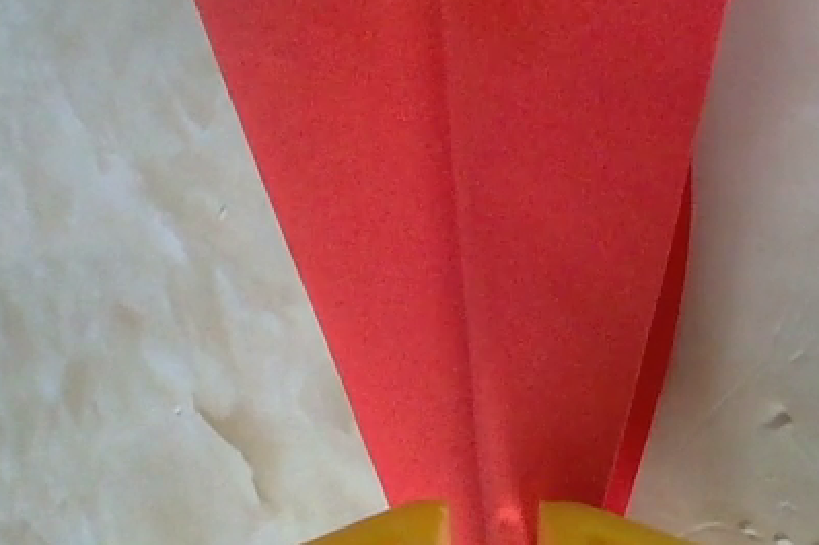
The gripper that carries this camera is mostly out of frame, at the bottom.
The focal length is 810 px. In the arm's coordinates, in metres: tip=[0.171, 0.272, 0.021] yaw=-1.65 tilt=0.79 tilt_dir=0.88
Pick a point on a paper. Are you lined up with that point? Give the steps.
Paper: at (513, 147)
Spot straight below the gripper: (557, 512)
Offset right in the image ~ -0.005 m
Offset up in the image ~ 0.046 m
Image right, in the arm's axes = (cos(yaw), sin(yaw)) = (cos(-1.65), sin(-1.65)) = (-0.079, -0.997)
Image up, in the arm's axes = (-sin(yaw), cos(yaw)) = (0.997, -0.079)
Move = offset right * image right + offset up * image up = -0.005 * (-0.079, -0.997) + 0.046 * (0.997, -0.079) = (0.046, 0.001) m
Target = tip + move = (0.171, 0.272) + (0.046, 0.001) = (0.217, 0.273) m
Length of the move = sqrt(0.046**2 + 0.001**2) = 0.046 m
Lined up (within 0.02 m)? 0.046 >= 0.02, so no
